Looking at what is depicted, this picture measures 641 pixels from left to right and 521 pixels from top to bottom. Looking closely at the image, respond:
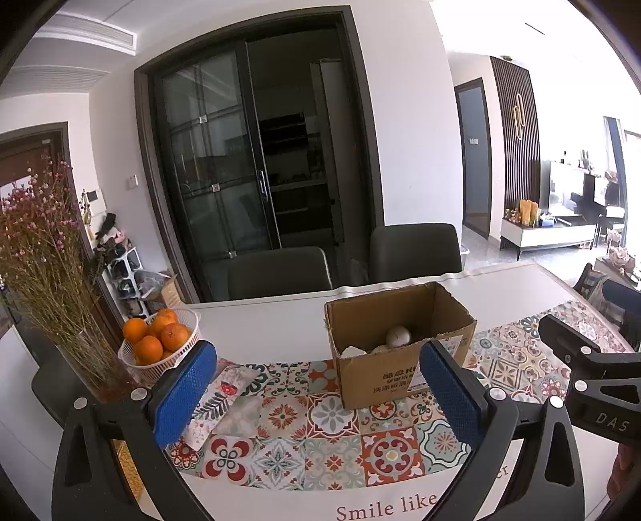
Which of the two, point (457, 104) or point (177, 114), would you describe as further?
point (457, 104)

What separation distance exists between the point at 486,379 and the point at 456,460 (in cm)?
18.8

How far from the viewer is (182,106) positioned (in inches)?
47.88

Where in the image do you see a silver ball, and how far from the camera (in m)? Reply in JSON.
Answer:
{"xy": [398, 336], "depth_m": 0.452}

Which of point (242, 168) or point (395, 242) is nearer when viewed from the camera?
point (395, 242)

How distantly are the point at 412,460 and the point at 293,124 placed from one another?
3488 millimetres

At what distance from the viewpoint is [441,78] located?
1063mm

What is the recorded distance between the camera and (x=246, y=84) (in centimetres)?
118.7

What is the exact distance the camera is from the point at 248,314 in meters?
0.724

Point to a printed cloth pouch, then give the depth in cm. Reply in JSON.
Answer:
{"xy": [216, 395], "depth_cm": 39.8}

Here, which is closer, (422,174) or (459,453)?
(459,453)

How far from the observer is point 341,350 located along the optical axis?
505mm

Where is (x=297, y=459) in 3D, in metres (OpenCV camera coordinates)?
(-0.034, 0.305, 0.318)

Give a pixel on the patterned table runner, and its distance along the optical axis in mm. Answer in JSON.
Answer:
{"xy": [329, 437], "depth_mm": 352}

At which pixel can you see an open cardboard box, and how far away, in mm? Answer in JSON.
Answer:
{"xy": [385, 377], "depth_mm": 351}

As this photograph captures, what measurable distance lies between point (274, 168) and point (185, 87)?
2042 mm

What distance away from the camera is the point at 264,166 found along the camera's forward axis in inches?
56.90

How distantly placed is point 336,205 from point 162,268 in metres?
1.428

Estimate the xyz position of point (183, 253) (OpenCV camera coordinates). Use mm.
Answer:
(-1038, -148, 1704)

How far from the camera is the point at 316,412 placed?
402 millimetres

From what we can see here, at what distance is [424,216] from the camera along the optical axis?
150.6cm
